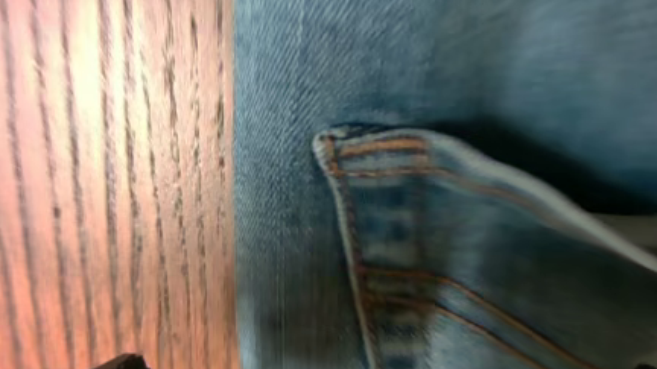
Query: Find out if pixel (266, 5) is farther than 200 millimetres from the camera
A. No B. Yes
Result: A.
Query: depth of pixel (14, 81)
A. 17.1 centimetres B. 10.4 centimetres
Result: B.
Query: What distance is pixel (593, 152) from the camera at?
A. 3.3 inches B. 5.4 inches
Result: A.
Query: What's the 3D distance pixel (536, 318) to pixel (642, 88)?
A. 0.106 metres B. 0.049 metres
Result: B.
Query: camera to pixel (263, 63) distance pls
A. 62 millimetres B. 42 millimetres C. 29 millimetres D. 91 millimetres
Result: D.
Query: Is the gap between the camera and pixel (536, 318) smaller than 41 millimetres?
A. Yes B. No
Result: B.
